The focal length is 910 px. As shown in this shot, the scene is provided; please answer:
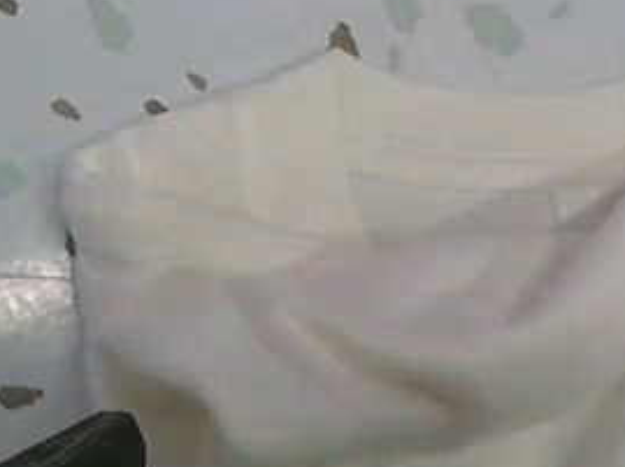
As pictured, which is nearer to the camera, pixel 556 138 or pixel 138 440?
pixel 138 440

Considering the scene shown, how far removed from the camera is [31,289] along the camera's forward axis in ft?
0.655

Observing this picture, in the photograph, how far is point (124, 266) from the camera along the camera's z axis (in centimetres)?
20.6

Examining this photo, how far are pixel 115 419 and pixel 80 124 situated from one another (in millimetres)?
86

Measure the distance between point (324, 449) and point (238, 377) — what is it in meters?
0.024

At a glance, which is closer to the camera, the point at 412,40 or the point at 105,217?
the point at 105,217

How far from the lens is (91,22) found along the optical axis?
0.213 m

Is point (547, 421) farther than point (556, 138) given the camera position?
No

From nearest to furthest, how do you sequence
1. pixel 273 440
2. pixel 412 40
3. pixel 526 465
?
1. pixel 273 440
2. pixel 526 465
3. pixel 412 40

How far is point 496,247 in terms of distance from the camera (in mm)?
227

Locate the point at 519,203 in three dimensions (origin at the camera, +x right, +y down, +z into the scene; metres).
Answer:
(0.057, -0.008, 0.243)

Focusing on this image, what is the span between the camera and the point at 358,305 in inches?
8.14

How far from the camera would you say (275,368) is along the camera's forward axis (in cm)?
19.7

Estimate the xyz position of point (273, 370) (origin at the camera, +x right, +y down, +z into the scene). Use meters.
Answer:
(-0.008, 0.029, 0.196)

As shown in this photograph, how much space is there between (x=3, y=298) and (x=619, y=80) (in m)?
0.177

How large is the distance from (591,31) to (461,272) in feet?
0.306

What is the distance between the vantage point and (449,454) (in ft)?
0.684

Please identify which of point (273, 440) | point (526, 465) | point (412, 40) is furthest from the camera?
point (412, 40)

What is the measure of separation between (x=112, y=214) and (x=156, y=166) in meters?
0.015

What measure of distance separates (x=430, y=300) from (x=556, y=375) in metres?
0.036

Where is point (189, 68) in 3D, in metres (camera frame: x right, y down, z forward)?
(-0.028, -0.038, 0.219)

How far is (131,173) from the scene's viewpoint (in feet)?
0.686

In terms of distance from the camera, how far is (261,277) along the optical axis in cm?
21.1
